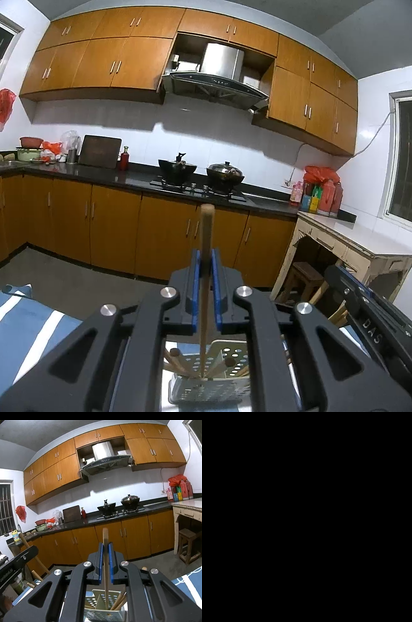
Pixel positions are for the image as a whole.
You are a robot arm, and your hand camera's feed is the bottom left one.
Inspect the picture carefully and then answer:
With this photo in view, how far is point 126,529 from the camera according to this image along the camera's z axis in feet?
4.268

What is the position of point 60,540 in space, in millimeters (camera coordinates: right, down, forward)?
(-718, 332, 1555)

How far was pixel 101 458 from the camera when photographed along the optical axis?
1.396 metres

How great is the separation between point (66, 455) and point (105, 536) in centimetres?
194.4

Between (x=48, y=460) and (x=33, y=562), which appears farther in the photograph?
(x=48, y=460)

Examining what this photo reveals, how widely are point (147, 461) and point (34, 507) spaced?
282.7 centimetres

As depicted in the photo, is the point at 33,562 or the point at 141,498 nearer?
the point at 33,562

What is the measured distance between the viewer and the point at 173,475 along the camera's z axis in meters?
1.431

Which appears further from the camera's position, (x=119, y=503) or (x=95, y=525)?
(x=119, y=503)

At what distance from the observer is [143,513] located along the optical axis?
120.9cm

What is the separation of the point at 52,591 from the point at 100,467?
5.724 ft

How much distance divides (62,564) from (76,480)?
1668mm

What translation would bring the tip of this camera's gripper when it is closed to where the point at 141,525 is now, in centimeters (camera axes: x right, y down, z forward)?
(55.8, 2.1, 111.6)

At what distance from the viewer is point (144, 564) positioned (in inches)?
47.65

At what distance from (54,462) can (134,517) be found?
183.0cm

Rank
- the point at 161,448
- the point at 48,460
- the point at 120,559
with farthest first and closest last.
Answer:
the point at 48,460 > the point at 161,448 > the point at 120,559

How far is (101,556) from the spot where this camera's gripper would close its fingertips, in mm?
39

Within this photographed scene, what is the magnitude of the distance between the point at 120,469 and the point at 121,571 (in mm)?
1952

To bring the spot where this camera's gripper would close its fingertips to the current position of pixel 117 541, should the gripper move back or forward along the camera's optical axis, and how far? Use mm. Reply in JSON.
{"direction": "forward", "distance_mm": 1234}

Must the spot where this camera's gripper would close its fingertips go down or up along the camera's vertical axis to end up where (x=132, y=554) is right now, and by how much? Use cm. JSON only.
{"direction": "down", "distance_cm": 48.1}

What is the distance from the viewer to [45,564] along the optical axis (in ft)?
5.066

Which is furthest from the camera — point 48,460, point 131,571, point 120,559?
point 48,460

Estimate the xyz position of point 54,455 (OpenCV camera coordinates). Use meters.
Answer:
(-0.992, -1.352, 1.466)

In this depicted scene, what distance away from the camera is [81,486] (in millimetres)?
1886

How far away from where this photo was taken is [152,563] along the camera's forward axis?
1.171 m

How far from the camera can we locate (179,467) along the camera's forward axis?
4.302 ft

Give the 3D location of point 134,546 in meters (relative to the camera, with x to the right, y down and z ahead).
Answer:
(0.501, 0.383, 1.334)
